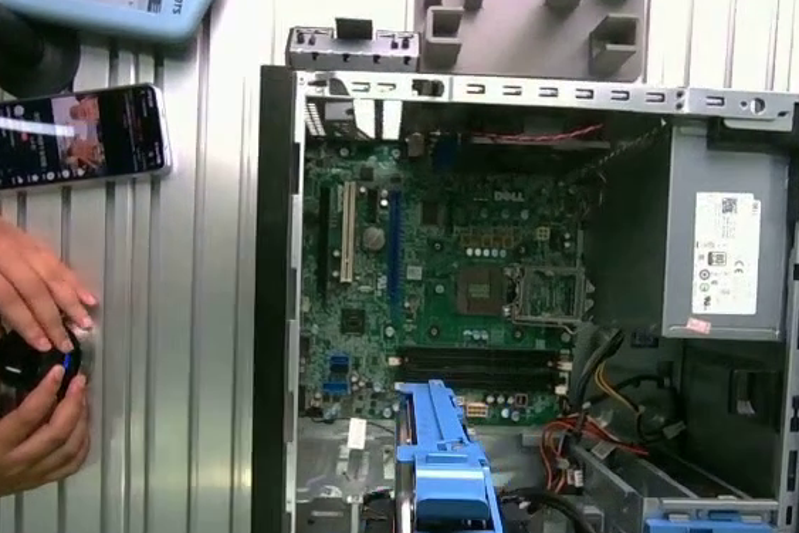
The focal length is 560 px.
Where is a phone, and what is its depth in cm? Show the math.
Position in the image: (75, 134)
Opposite edges: (66, 94), (76, 180)
Span in pixels = √((76 − 66)² + (180 − 94)²) = 87 px
Actual span ≈ 7.5 cm
Distance from the camera = focal length × actual span ÷ span in pixels = 560 × 7.5 ÷ 87 = 48.3 cm
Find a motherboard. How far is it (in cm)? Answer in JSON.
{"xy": [452, 277], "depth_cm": 49.5}
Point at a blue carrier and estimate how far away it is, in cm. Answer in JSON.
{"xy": [447, 482], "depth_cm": 13.8}
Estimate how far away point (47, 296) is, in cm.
46.0
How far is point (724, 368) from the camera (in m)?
0.45
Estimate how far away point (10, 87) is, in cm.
48.8
